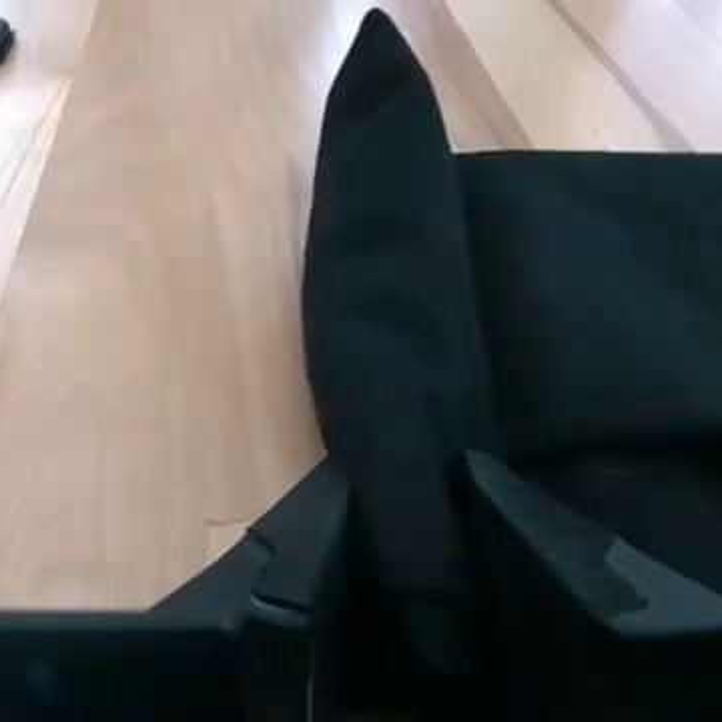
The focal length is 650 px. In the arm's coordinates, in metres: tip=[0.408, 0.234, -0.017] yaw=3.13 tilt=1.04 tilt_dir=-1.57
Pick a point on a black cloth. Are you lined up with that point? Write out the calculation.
Black cloth: pixel (682, 327)
Where the gripper would land if lowered vertically: (410, 474)
Error right in the image ≈ 0.055 m
Error up in the image ≈ 0.031 m
Image right, in the arm's axes = (cos(yaw), sin(yaw)) = (cos(3.13), sin(3.13)) = (-1.000, 0.012)
Image up, in the arm's axes = (-sin(yaw), cos(yaw)) = (-0.012, -1.000)
Move = error right · image right + error up · image up = 0.055 · (-1.000, 0.012) + 0.031 · (-0.012, -1.000) = (-0.055, -0.030) m
Goal = tip + move = (0.408, 0.234) + (-0.055, -0.030) = (0.353, 0.204) m
Length of the move = √((-0.055)² + (-0.030)²) = 0.063 m
Lined up (within 0.02 m)? 0.063 ≥ 0.02, so no
